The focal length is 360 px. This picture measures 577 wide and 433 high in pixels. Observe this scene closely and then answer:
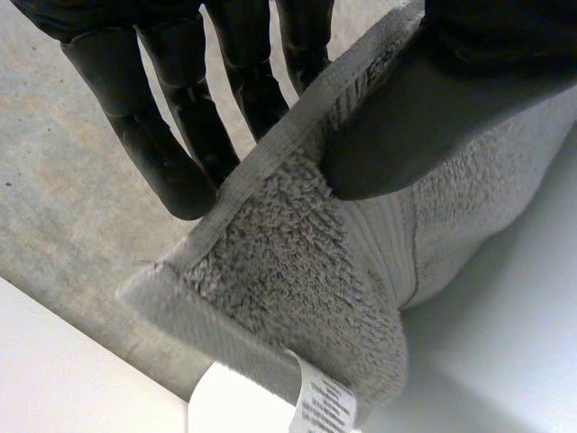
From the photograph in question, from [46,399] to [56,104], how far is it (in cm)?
44.7

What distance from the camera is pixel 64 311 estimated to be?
60.6 centimetres

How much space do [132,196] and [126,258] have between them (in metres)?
0.11

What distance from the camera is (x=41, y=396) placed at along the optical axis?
43.5 centimetres

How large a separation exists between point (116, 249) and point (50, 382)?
9.00 inches

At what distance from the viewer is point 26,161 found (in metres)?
0.57

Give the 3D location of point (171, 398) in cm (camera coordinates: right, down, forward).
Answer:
(-21.0, 32.0, 62.9)

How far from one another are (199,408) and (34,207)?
0.43 m

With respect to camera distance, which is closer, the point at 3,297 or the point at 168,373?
the point at 3,297

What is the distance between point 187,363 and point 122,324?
0.470ft

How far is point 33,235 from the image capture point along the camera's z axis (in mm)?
585

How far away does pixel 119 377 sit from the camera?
1.873 ft

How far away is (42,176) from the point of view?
0.58 metres

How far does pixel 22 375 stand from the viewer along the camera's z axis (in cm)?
44.3

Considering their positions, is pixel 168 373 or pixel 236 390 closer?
pixel 236 390

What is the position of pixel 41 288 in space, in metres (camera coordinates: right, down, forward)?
(-0.420, 0.116, 0.593)

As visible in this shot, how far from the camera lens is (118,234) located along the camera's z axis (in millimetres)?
622

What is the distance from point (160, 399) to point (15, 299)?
0.929 ft

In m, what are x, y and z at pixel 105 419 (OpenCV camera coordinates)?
(-0.246, 0.269, 0.470)

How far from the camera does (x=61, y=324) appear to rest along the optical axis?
0.58 meters
